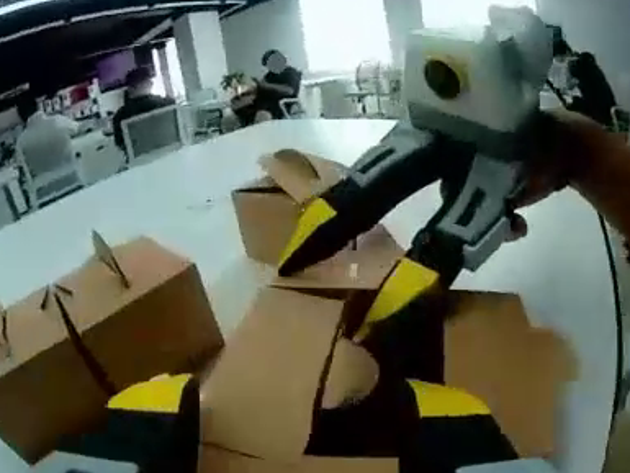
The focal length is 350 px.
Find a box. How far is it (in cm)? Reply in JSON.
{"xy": [267, 205], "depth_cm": 33.5}
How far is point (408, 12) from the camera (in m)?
3.727
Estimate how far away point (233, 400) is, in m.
0.124
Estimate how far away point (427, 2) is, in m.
3.497
